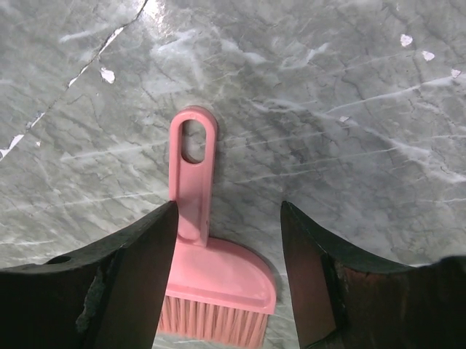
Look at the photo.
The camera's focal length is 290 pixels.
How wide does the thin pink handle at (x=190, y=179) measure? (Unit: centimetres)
About 2.2 centimetres across.
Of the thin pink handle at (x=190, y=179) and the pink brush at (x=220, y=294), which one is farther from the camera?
My answer is the pink brush.
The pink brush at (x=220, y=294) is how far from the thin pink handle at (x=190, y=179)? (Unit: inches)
Close to 3.6 inches.
